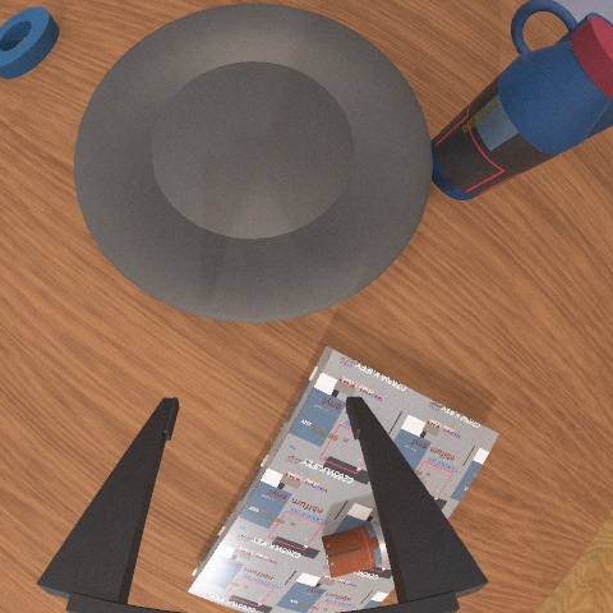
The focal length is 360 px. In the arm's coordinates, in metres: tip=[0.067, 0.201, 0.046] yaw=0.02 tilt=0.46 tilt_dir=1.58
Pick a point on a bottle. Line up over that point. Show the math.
Bottle: pixel (534, 110)
Spot straight below the gripper: (261, 376)
Offset right in the picture ~ 0.107 m
Offset up in the picture ~ 0.114 m
Picture right, in the arm's axes = (cos(yaw), sin(yaw)) = (cos(0.02), sin(0.02)) = (1.000, 0.020)
Picture up, in the arm's axes = (-sin(yaw), cos(yaw)) = (-0.020, 1.000)
Move = offset right * picture right + offset up * picture up = 0.107 * (1.000, 0.020) + 0.114 * (-0.020, 1.000) = (0.105, 0.116) m
Target = tip + move = (0.067, 0.201) + (0.105, 0.116) = (0.172, 0.317) m
Length of the move = sqrt(0.105**2 + 0.116**2) = 0.156 m
Lined up to begin with (within 0.02 m)? 0.156 >= 0.02, so no
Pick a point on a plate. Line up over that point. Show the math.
Plate: pixel (253, 164)
Spot straight below the gripper: (261, 376)
Offset right in the picture ~ -0.004 m
Offset up in the picture ~ 0.118 m
Picture right, in the arm's axes = (cos(yaw), sin(yaw)) = (cos(0.02), sin(0.02)) = (1.000, 0.020)
Picture up, in the arm's axes = (-sin(yaw), cos(yaw)) = (-0.020, 1.000)
Move = offset right * picture right + offset up * picture up = -0.004 * (1.000, 0.020) + 0.118 * (-0.020, 1.000) = (-0.006, 0.118) m
Target = tip + move = (0.067, 0.201) + (-0.006, 0.118) = (0.061, 0.319) m
Length of the move = sqrt((-0.006)**2 + 0.118**2) = 0.118 m
Lined up to begin with (within 0.02 m)? 0.118 >= 0.02, so no
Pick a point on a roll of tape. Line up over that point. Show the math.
Roll of tape: pixel (28, 49)
Spot straight below the gripper: (261, 376)
Offset right in the picture ~ -0.168 m
Offset up in the picture ~ 0.227 m
Picture right, in the arm's axes = (cos(yaw), sin(yaw)) = (cos(0.02), sin(0.02)) = (1.000, 0.020)
Picture up, in the arm's axes = (-sin(yaw), cos(yaw)) = (-0.020, 1.000)
Move = offset right * picture right + offset up * picture up = -0.168 * (1.000, 0.020) + 0.227 * (-0.020, 1.000) = (-0.173, 0.224) m
Target = tip + move = (0.067, 0.201) + (-0.173, 0.224) = (-0.106, 0.425) m
Length of the move = sqrt((-0.173)**2 + 0.224**2) = 0.283 m
Lined up to begin with (within 0.02 m)? 0.283 >= 0.02, so no
